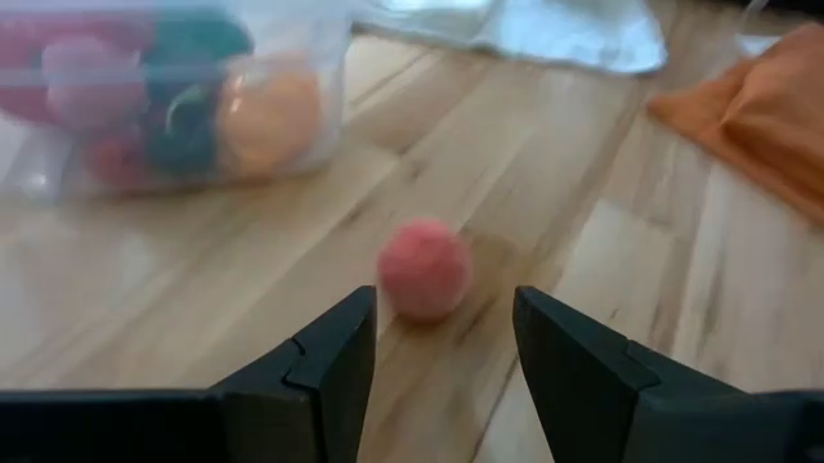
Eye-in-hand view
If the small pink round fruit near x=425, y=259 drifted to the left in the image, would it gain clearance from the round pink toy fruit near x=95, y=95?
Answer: no
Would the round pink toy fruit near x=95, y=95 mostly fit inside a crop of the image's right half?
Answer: no
